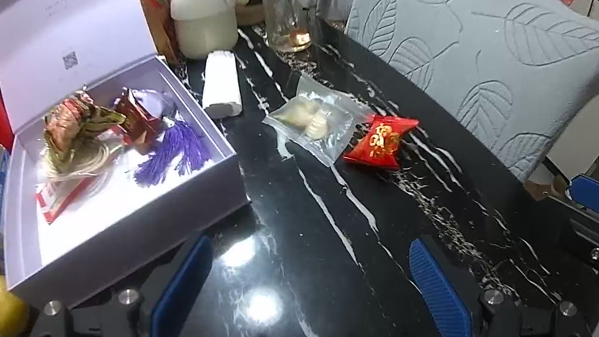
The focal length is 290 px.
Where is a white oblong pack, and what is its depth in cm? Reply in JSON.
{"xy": [221, 84], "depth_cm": 33.2}
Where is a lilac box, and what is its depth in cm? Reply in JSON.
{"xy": [196, 197], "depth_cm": 19.8}
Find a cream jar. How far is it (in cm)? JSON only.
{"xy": [205, 19], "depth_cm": 35.5}
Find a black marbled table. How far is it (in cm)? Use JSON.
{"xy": [357, 312], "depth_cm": 18.2}
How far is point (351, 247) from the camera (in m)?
0.22
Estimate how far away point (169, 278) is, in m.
0.08
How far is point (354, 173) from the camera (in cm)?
26.9
